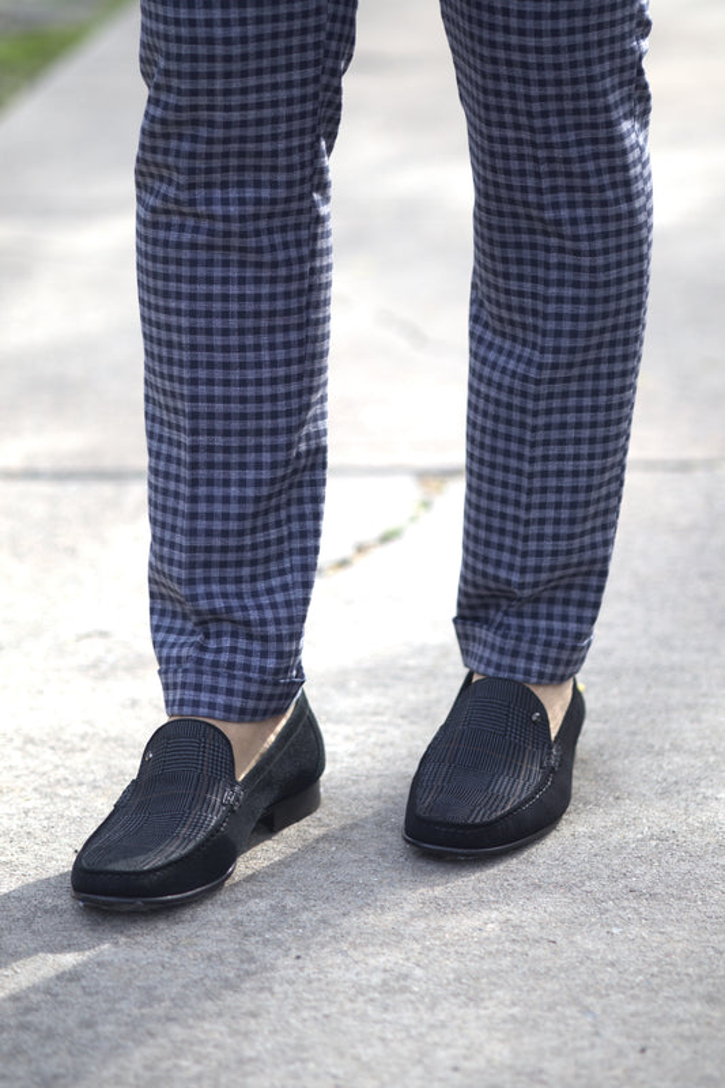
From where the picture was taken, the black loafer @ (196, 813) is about 188 cm away.
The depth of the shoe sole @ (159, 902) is 184 cm.
